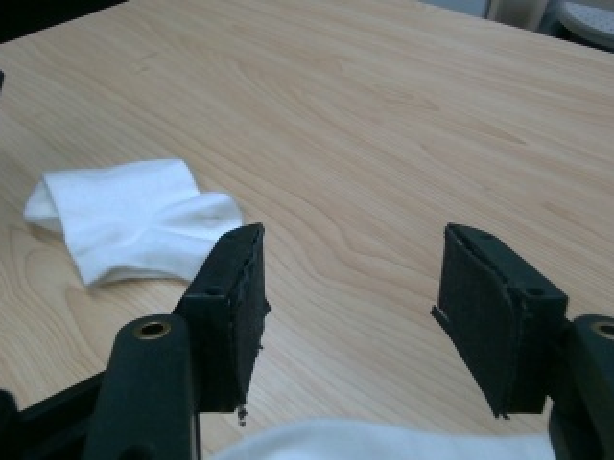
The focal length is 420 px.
The distance from the camera to the spot at (290,43) comes out to 42 cm.
The depth of the spot at (27,292) is 23 cm.
Checking the spot at (150,299) against the spot at (492,332), the farther from the camera turns out to be the spot at (150,299).
Comparing how far the spot at (165,357) and the spot at (519,181) are from the camera, the nearer is the spot at (165,357).
The picture puts the spot at (45,232) at a depth of 26 cm.
